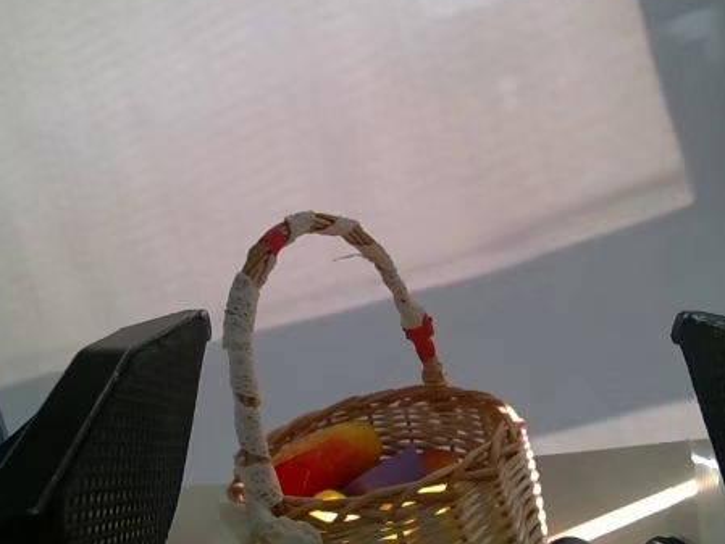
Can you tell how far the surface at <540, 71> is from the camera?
The camera is 75.8 centimeters from the surface at <540, 71>.
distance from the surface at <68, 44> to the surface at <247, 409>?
Close to 81.6 centimeters.
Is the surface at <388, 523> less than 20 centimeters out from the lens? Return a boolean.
false
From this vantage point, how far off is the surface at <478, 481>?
The depth is 35.9 centimeters.
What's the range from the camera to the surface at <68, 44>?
Close to 93.7 centimeters.
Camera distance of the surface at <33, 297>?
That's 103.8 centimeters.
